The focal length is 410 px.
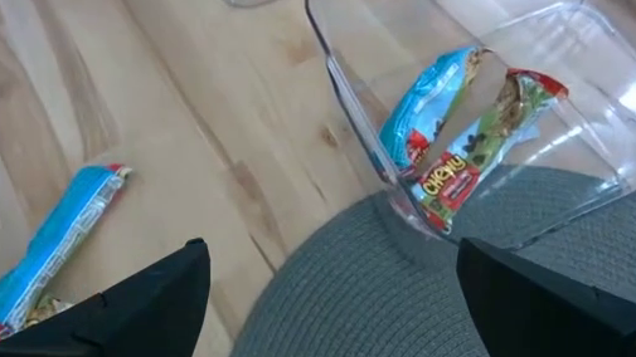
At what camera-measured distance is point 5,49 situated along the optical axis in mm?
341

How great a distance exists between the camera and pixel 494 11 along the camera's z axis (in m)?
0.338

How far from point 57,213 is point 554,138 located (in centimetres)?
34.1

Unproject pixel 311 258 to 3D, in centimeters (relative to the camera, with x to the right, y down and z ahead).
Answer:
(-0.4, 5.2, 26.8)

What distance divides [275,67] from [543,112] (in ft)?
0.664

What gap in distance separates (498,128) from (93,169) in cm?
27.3

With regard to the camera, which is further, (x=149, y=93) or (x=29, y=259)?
(x=149, y=93)

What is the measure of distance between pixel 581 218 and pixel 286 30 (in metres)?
0.255

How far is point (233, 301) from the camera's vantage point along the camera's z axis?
0.260m

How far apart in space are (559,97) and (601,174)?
6.2 cm

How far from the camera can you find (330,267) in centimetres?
26.5

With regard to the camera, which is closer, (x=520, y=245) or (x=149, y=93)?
(x=520, y=245)

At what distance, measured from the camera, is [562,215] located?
0.896 feet

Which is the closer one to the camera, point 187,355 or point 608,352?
point 608,352

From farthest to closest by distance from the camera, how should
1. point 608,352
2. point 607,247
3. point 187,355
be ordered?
point 607,247 → point 187,355 → point 608,352

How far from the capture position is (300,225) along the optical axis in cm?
27.7

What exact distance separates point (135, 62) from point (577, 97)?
34.1 centimetres

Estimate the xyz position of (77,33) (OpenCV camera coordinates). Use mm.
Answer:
(-205, -124, 345)

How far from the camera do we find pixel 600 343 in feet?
0.210

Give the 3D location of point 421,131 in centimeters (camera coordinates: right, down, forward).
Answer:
(6.8, -3.1, 27.5)

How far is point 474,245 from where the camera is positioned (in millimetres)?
101

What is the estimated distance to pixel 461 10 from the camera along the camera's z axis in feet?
1.113

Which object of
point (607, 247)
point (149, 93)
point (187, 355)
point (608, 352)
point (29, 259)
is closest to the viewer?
point (608, 352)
